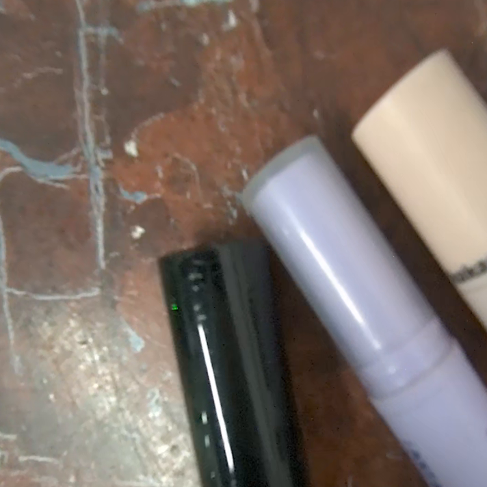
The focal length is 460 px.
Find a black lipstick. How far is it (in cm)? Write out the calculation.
Position in the image: (248, 449)
Endpoints: (201, 486), (305, 467)
Apparent size = √((305 − 201)² + (486 − 467)²) = 106 px
Actual size ≈ 1.9 cm
Depth = focal length × actual size ÷ apparent size = 460 × 1.9 ÷ 106 = 8.2 cm
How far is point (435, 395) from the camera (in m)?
0.075
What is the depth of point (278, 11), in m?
0.086
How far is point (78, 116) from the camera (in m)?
0.094
